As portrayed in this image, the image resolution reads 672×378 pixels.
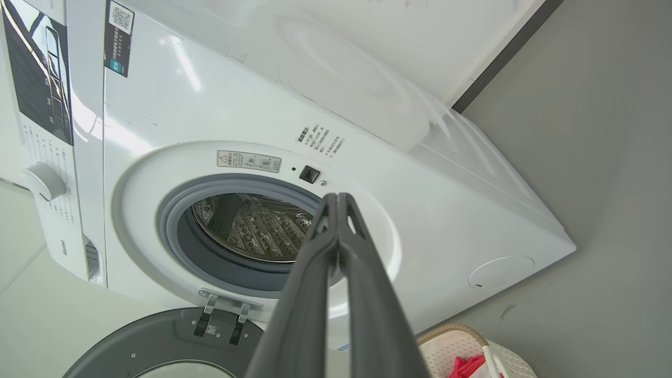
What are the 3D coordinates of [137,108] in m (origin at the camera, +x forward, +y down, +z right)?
(0.275, -0.084, -0.214)

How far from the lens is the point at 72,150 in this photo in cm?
31.9

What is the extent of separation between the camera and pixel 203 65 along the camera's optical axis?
0.244 metres

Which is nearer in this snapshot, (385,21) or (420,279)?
(420,279)

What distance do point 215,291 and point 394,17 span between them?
0.845 meters

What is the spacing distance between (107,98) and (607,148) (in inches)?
30.68

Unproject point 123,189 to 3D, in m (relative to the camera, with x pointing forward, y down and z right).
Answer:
(0.367, 0.005, -0.306)

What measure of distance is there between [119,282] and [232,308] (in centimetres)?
23.9

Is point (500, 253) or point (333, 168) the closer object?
point (333, 168)

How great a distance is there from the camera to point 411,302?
0.531m

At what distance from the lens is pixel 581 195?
467mm

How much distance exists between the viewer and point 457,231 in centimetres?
38.9

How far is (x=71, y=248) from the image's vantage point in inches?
18.41

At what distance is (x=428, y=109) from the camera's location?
574mm

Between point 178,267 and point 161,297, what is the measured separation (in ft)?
0.379

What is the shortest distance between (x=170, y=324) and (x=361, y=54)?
0.739 meters

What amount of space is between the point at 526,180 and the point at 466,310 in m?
0.327

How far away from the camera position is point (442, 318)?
58.2 centimetres

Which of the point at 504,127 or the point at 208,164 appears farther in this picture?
the point at 504,127

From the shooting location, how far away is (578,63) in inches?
22.30

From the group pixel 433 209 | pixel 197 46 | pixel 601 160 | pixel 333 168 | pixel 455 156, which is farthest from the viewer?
pixel 601 160

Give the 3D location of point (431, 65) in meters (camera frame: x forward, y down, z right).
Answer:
(0.797, -0.378, 0.304)

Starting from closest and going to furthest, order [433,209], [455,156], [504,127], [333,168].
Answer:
[333,168] → [433,209] → [455,156] → [504,127]
